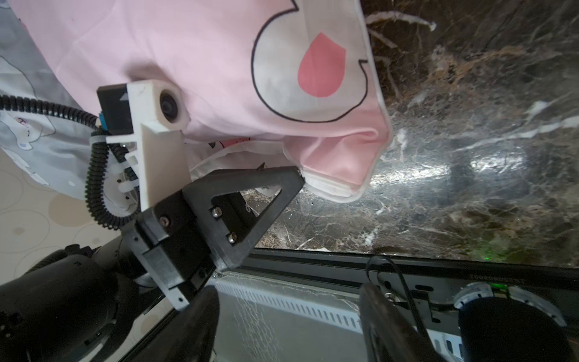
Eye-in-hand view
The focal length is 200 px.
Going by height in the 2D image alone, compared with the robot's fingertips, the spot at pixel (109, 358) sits lower.
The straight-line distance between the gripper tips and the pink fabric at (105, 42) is 20 cm.
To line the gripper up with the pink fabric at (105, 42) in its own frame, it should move 13 cm to the left and 11 cm up.
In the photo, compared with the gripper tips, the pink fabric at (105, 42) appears higher.
